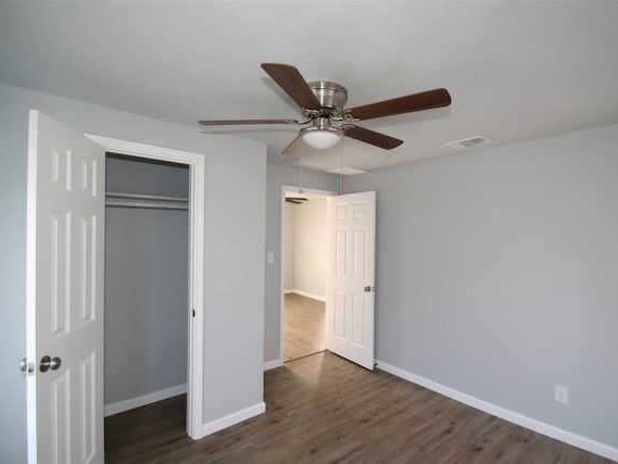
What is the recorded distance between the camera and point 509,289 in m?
2.86

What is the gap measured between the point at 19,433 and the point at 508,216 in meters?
3.83

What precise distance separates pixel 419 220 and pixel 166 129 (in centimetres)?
267

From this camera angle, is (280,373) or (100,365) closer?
(100,365)

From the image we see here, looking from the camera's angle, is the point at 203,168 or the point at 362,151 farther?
the point at 362,151

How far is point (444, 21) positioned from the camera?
122 centimetres

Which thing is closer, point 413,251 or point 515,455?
point 515,455

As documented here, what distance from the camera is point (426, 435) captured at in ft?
8.55

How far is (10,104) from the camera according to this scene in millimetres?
1825

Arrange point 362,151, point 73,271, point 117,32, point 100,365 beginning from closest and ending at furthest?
point 117,32 < point 73,271 < point 100,365 < point 362,151

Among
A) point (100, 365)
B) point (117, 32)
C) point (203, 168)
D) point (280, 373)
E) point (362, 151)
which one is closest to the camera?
point (117, 32)

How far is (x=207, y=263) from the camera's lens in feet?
8.40

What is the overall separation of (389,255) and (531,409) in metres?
1.93

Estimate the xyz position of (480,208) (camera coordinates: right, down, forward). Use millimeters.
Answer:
(1650, -229, 3068)

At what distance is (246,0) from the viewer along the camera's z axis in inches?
44.4

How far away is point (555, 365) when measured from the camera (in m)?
2.59

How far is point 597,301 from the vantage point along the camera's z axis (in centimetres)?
239

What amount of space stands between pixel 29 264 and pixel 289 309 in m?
5.66

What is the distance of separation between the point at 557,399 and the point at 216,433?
2.77 meters

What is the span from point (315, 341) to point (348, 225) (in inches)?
75.1

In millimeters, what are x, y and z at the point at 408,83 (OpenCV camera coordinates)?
(534, -795, 1706)

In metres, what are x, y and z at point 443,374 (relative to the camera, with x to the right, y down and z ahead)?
(1.41, 1.49, 3.33)

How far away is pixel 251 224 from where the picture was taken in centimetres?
283
